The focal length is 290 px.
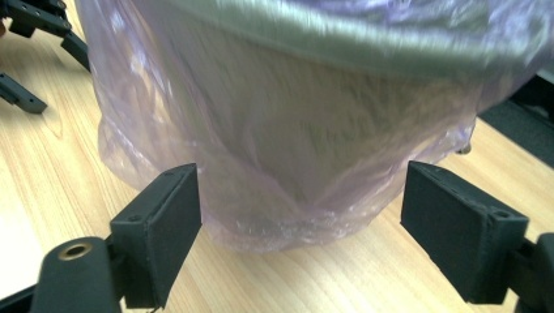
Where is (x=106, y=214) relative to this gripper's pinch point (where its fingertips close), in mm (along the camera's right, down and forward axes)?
(-147, 41, 118)

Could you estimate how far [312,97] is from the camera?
0.325 feet

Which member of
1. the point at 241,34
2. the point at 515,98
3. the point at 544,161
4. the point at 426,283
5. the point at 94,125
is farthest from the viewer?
the point at 515,98

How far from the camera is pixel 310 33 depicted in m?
0.08

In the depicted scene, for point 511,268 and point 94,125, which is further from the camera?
point 94,125

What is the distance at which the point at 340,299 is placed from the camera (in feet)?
0.74

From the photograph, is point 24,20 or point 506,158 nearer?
point 24,20

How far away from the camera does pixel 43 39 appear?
344 millimetres

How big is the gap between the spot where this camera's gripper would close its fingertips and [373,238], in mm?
184

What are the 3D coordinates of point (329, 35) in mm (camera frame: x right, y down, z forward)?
(15, -34, 79)

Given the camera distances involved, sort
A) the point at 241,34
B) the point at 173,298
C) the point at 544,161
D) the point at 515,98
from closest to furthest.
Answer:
the point at 241,34 → the point at 173,298 → the point at 544,161 → the point at 515,98

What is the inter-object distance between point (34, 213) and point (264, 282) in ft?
0.62

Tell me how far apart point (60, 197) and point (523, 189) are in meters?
0.49

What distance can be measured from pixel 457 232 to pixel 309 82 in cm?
6.0

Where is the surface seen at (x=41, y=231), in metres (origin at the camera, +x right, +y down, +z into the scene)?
(-0.178, 0.057, 0.213)

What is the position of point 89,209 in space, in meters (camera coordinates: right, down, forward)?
(-0.152, 0.043, 0.230)

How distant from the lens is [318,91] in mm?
97

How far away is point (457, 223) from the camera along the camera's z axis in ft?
0.24

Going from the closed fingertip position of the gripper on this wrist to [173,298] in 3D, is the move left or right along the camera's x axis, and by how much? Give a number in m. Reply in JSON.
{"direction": "left", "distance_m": 0.083}

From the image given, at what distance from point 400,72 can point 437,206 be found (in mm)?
40

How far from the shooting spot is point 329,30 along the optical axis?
0.259 feet

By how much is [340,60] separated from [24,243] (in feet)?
0.83

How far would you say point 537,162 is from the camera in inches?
15.01

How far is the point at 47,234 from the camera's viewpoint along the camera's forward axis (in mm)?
213

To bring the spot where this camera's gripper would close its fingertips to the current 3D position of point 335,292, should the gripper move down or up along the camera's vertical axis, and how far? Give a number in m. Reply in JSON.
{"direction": "down", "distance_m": 0.103}

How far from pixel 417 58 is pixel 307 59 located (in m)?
0.03

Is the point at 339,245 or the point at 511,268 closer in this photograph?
the point at 511,268
